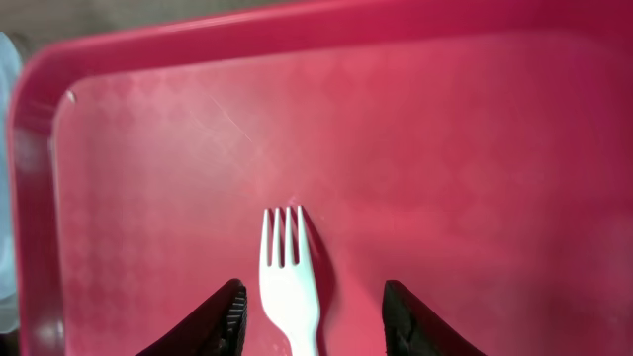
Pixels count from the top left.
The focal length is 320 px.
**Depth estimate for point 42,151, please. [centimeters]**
The depth is 18.4 cm.

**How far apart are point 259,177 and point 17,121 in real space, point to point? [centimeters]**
About 14.4 cm.

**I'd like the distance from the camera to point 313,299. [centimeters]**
It's roughly 13.3 cm from the lens.

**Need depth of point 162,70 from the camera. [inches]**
I'd say 6.2 in.

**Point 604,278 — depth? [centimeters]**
Maybe 10.4 cm.

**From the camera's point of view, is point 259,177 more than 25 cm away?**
No.

